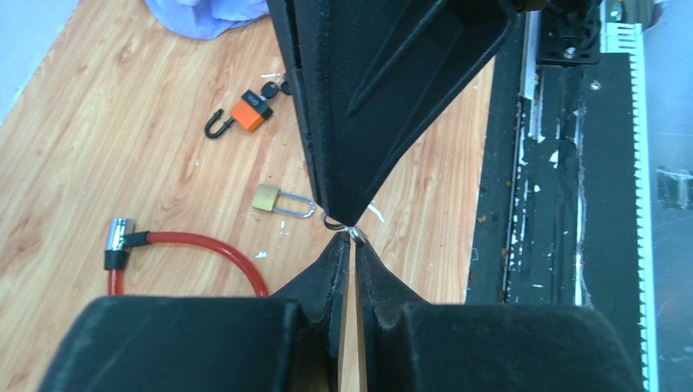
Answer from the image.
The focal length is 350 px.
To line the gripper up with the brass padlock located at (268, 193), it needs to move 102 millimetres to the left.
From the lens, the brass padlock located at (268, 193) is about 414 millimetres away.
